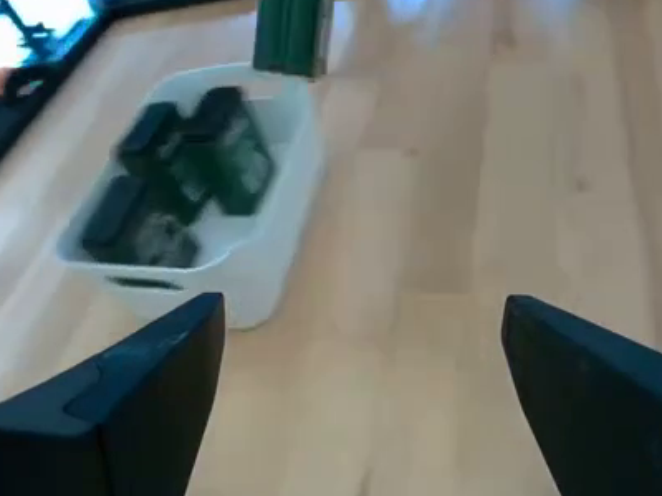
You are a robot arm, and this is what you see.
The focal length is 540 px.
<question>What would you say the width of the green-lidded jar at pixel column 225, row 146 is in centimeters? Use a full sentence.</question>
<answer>To grasp the green-lidded jar at pixel column 225, row 146, the gripper must open about 5.8 centimetres.</answer>
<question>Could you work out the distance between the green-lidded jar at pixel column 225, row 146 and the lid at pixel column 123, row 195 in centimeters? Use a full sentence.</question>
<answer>The straight-line distance between the green-lidded jar at pixel column 225, row 146 and the lid at pixel column 123, row 195 is 7.8 centimetres.</answer>
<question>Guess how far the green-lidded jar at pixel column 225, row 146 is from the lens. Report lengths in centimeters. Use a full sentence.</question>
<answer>In camera coordinates, the green-lidded jar at pixel column 225, row 146 has a depth of 37.7 centimetres.</answer>
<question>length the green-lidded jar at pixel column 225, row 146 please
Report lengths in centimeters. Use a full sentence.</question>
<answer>In real life, the green-lidded jar at pixel column 225, row 146 is about 9.1 centimetres long.</answer>
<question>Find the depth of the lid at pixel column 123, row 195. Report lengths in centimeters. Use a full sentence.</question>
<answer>The range from the camera to the lid at pixel column 123, row 195 is 35.0 centimetres.</answer>
